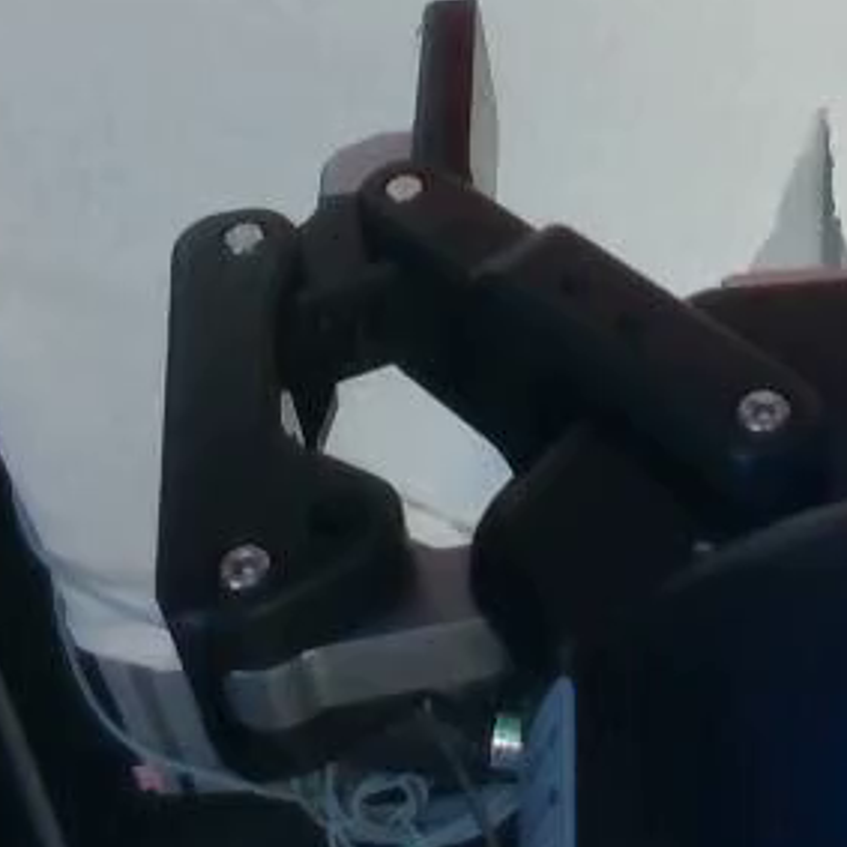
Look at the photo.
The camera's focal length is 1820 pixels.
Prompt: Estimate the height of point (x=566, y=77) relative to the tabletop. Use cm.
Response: 0.0

